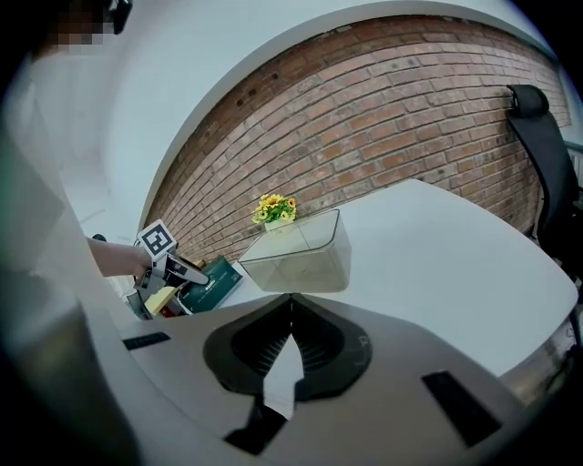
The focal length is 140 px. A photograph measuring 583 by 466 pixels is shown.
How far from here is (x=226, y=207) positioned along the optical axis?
761 mm

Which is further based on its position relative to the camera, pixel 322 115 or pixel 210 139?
pixel 210 139

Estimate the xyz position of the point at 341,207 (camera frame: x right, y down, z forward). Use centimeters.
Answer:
(20.4, -9.3, 54.3)

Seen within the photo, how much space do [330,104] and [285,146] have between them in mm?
245

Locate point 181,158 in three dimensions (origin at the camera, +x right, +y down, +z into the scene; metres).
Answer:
(-0.705, -0.463, 0.693)

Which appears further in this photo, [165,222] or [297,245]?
[165,222]

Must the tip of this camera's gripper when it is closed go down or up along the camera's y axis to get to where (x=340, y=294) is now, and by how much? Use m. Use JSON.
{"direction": "down", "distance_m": 0.052}

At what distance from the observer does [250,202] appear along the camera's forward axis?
0.70m

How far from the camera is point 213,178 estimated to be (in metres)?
0.70

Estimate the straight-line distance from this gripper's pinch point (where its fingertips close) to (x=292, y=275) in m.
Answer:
0.12

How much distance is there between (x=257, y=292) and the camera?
0.32 meters

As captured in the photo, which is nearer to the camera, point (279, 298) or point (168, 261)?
point (279, 298)

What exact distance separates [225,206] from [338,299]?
2.517 ft

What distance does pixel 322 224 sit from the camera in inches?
11.73

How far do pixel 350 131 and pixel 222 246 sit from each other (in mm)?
1002

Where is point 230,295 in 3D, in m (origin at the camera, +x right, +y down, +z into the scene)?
(-0.175, 0.186, 0.355)

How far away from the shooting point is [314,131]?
0.47 metres

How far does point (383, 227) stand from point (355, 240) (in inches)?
2.98

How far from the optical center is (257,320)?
2.52 inches

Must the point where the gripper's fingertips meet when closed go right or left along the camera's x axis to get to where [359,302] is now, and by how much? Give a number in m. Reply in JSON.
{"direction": "right", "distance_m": 0.107}

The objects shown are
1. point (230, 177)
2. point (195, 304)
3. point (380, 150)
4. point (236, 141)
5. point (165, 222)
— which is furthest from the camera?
point (165, 222)

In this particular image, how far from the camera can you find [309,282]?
223 mm

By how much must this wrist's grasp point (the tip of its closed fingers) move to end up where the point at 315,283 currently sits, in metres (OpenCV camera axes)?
(0.048, 0.035, 0.112)

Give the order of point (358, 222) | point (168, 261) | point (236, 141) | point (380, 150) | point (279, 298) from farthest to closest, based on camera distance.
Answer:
1. point (236, 141)
2. point (380, 150)
3. point (358, 222)
4. point (168, 261)
5. point (279, 298)

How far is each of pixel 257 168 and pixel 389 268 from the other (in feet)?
2.06

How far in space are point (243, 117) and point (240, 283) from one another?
0.68 meters

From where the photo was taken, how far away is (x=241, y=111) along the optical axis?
0.49m
